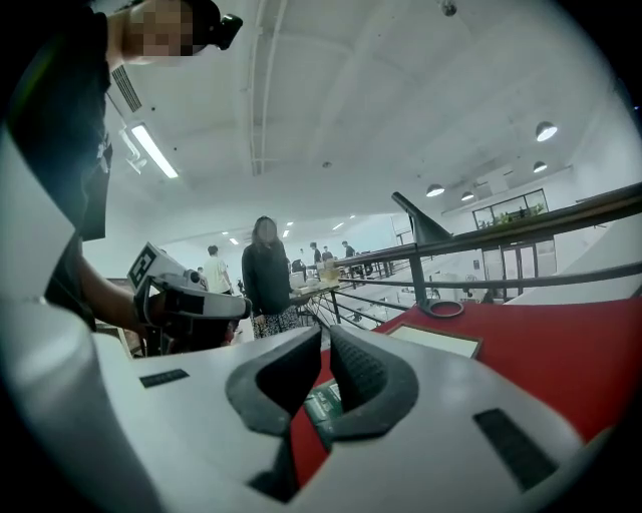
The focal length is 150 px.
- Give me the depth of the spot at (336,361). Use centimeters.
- I'd estimate 8.9 centimeters.
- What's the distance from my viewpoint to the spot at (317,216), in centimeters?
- Looks like 401.1 centimeters.
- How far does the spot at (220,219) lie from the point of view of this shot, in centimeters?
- 336.6 centimeters or so.
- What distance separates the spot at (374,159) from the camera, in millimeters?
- 3807 millimeters, roughly.
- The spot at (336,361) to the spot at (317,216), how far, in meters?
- Roughly 4.062 meters in a straight line.
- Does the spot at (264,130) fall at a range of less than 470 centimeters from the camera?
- yes
